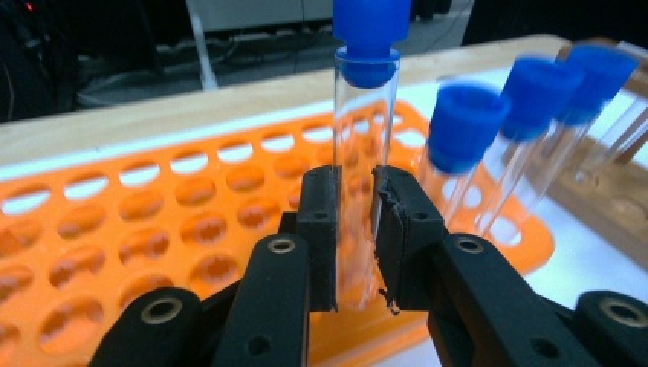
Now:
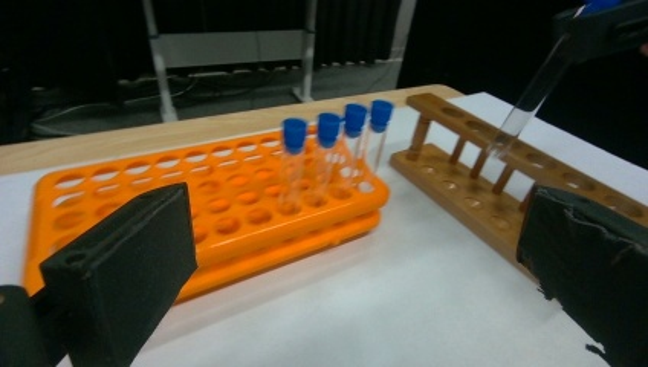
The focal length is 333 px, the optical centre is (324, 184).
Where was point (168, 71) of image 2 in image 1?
[207, 34]
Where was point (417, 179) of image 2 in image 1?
[560, 192]
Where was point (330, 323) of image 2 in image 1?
out of view
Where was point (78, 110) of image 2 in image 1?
[121, 79]
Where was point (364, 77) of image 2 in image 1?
[419, 35]
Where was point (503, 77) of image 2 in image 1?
[611, 25]
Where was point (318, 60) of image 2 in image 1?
hidden
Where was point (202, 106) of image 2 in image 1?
[243, 72]
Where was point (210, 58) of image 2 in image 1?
[249, 18]
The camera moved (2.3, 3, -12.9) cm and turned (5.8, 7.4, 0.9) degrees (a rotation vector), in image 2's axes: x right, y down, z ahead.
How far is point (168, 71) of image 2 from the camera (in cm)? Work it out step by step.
In image 1: (207, 34)
Lens distortion: small
With the camera's turn undone = (207, 34) rotated by (-5.8, -7.4, -0.9) degrees = (160, 68)
Parallax in x = 160 − 168 = -8 px, too small to triangulate
Depth by eye ≈ 198.2 cm
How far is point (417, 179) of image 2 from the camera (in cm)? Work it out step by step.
In image 1: (560, 192)
Lens distortion: small
With the camera's turn undone = (560, 192) rotated by (-5.8, -7.4, -0.9) degrees = (502, 221)
Parallax in x = 502 − 417 = 85 px
Pixels from centre = 502 − 324 = 178 px
Depth = (focal length × move right − pixels from centre × move ahead) ÷ parallax = (333 × 2.3 − 178 × (-12.9)) ÷ 85 = (765.9 − (-2296.2)) ÷ 85 = 3062.1 ÷ 85 = 36.0 cm
